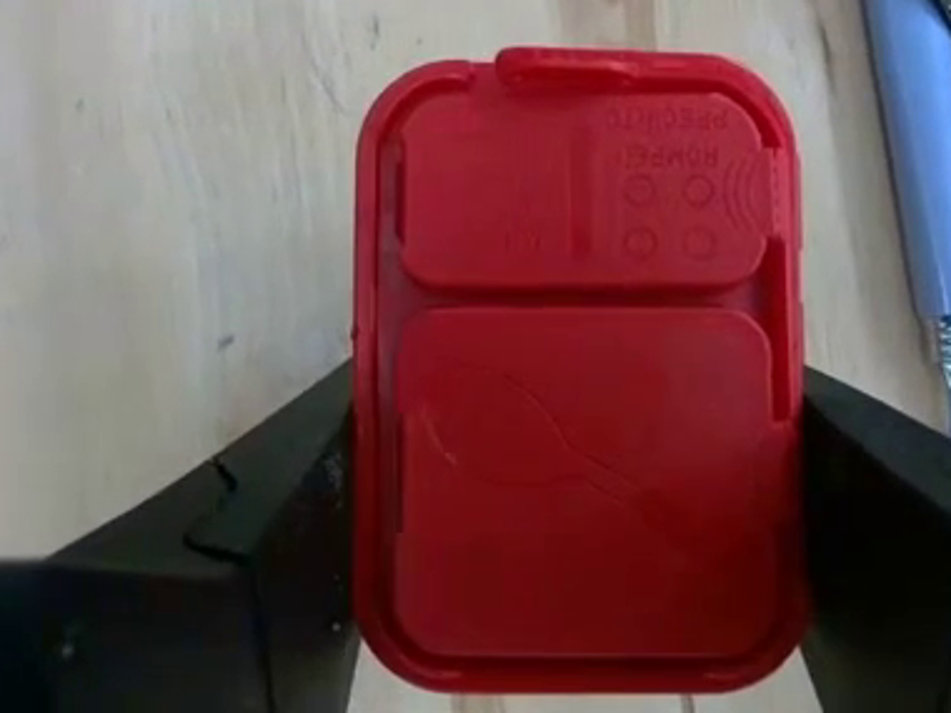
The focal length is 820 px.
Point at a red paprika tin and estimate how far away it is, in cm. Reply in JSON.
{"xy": [576, 364], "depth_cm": 8.1}
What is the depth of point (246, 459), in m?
0.075
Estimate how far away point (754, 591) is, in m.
0.080
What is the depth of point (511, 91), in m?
0.085
